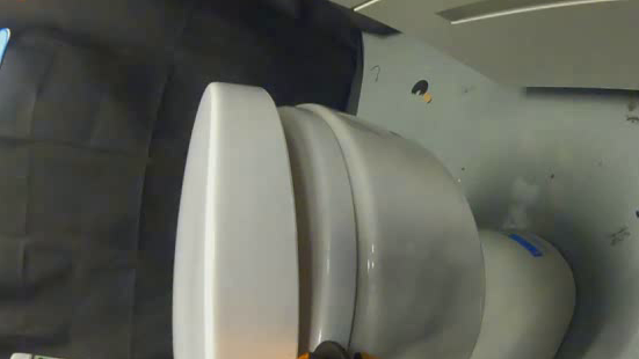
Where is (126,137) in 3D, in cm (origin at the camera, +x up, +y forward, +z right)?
(14.7, 99.7, -57.1)

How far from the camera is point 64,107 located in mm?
900

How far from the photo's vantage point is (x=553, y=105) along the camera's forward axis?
0.543 meters

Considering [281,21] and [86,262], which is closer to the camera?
[86,262]

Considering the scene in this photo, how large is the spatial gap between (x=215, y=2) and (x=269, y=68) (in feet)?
1.080

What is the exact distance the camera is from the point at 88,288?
95.3 centimetres

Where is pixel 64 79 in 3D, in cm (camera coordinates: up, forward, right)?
(35.1, 88.9, -77.2)

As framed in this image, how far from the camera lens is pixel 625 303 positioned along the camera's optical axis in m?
0.355

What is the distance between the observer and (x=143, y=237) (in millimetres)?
1035

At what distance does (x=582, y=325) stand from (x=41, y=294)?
1.366 m

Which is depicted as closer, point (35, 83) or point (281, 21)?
point (35, 83)

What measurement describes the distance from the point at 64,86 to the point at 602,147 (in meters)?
1.308

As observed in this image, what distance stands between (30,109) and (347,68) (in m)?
1.111

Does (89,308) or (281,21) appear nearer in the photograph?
(89,308)

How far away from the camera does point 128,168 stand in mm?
1006

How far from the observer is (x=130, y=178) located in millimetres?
1010

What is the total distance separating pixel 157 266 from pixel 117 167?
36.9 centimetres

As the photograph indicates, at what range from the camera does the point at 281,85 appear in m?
1.210

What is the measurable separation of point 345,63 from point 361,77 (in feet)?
0.417

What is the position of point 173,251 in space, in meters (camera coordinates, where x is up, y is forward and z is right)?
(-0.253, 1.080, -0.456)

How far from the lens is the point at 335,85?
4.313ft
